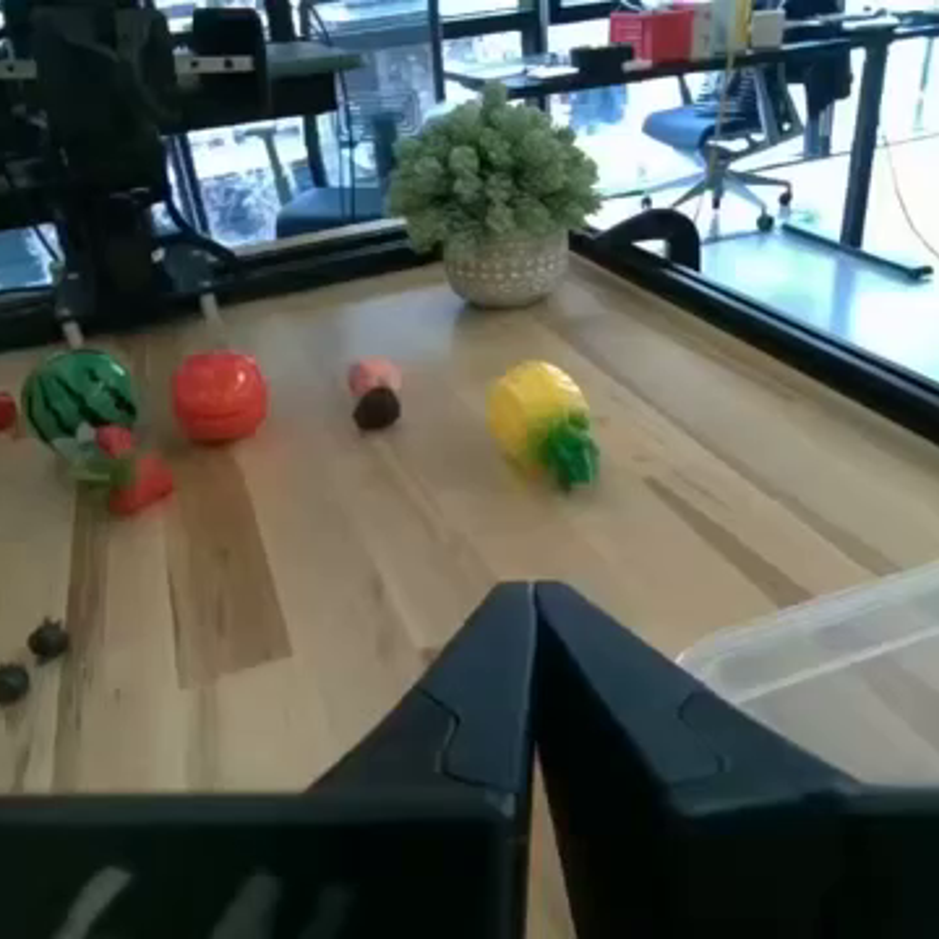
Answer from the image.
[request] With focus locked on the red tomato at (220,392), does the dark berry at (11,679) sit in front of the focus or behind the focus?
[reply] in front of the focus
[request] If the dark berry drifted to the right in the image and the red tomato at (220,392) didn't move, would the two get closer horizontally?
[reply] yes
[request] If the dark berry and the red tomato at (220,392) were towed in a line straight toward the camera, would the red tomato at (220,392) be in front?
[reply] no
[request] Does the dark berry appear somewhere other than right of the photo's centre?
[reply] yes
